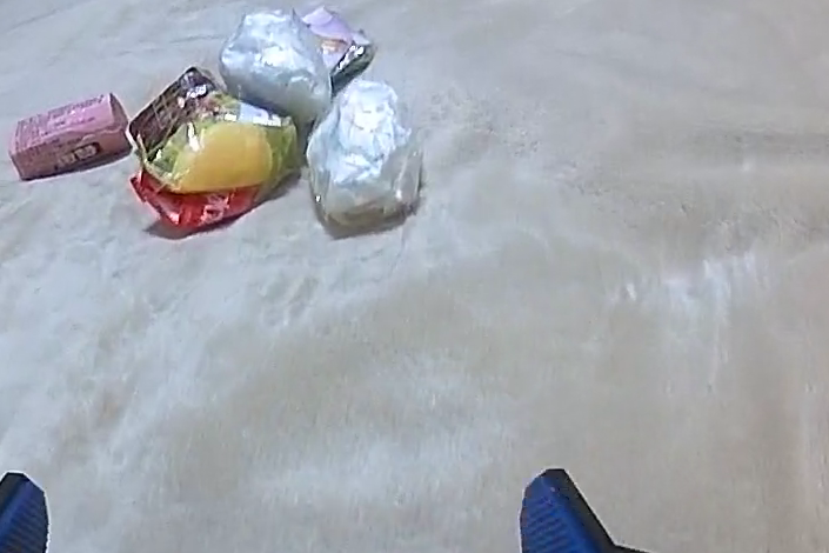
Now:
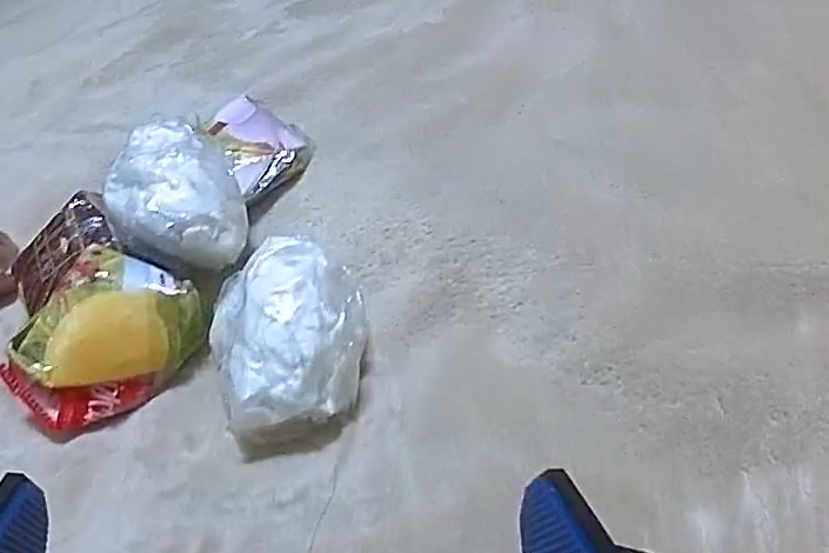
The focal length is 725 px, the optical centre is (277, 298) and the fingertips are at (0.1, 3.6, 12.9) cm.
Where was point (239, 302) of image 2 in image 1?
[333, 122]
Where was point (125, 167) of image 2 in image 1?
[242, 37]
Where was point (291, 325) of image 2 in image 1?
[375, 131]
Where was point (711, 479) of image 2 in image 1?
[680, 260]
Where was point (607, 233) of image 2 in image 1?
[600, 102]
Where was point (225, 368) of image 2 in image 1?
[320, 171]
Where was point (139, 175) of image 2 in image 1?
[254, 42]
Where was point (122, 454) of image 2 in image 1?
[232, 241]
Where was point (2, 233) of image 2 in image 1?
[119, 102]
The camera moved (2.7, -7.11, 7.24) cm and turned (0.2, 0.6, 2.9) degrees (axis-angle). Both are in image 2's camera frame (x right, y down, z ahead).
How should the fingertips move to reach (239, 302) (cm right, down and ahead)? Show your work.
In image 1: (333, 122)
Lens distortion: small
Corrected for the turn = (333, 122) rotated by (-0.2, -0.6, -2.9) degrees = (316, 122)
Parallax in y = 122 - 302 = -180 px
Pixels from centre = 122 - 298 = -176 px
Depth = (focal length · move down - pixels from centre · move ahead) / parallax = (725 · (-7.11) - (-176) · 7.24) / (-180) = (-5154.75 - (-1274.24)) / (-180) = -3880.51 / (-180) = 21.6 cm
Right of the camera = (x - centre x) · depth / focal length = (239 - 277) · 21.6 / 725 = -1.1 cm
Down from the camera = (y - centre y) · depth / focal length = (302 - 298) · 21.6 / 725 = 0.1 cm
Offset = (right, down, depth) - fingertips = (-1.1, 0.1, 21.6) - (0.1, 3.6, 12.9) = (-1.2, -3.5, 8.7) cm
Between the fingers? no
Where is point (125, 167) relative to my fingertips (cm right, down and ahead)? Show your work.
In image 1: (242, 37)
Lens distortion: too large to triangulate
Depth by eye ≈ 24.5 cm
Right of the camera ≈ -5.3 cm
Down from the camera ≈ -4.5 cm
Offset = (right, down, depth) - fingertips = (-5.3, -4.5, 24.5) - (0.1, 3.6, 12.9) = (-5.4, -8.1, 11.6) cm
Between the fingers? no
